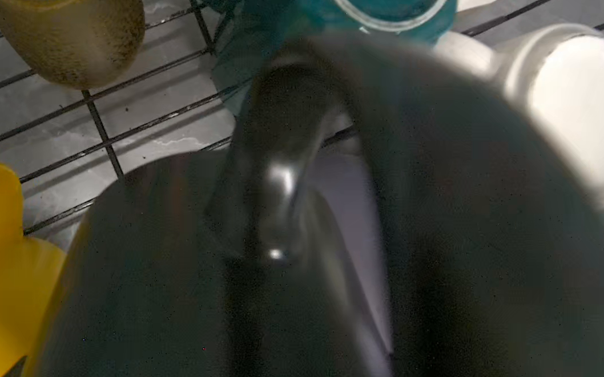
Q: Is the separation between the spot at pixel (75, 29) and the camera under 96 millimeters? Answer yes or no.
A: No.
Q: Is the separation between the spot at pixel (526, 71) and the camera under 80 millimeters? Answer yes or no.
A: No.
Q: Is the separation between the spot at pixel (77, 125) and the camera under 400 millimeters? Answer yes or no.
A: Yes.
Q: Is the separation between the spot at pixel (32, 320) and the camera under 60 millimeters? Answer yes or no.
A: No.
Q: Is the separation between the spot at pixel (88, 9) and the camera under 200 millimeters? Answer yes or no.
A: Yes.
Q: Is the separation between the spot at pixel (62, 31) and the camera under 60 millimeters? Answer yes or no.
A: No.
